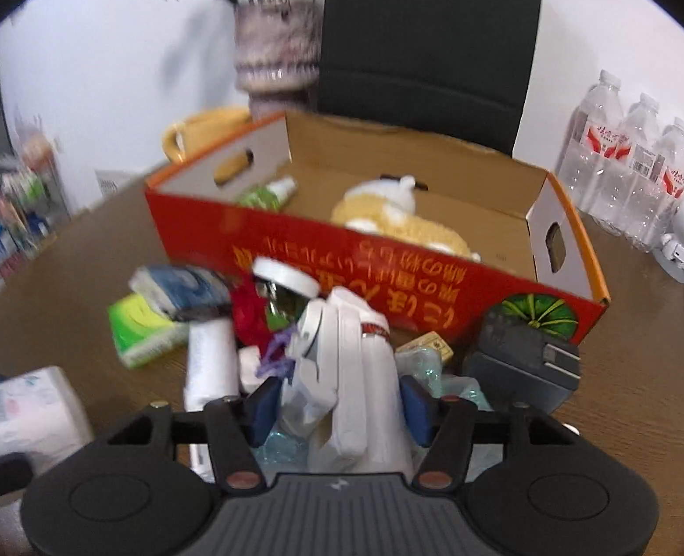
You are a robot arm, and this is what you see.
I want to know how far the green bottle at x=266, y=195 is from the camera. 282 mm
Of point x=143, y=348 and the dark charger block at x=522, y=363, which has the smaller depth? the dark charger block at x=522, y=363
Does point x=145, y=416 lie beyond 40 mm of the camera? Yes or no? yes
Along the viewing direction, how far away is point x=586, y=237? 187 mm
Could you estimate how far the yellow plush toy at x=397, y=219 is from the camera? 203 mm
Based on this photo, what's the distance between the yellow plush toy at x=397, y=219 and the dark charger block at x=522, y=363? 115 mm
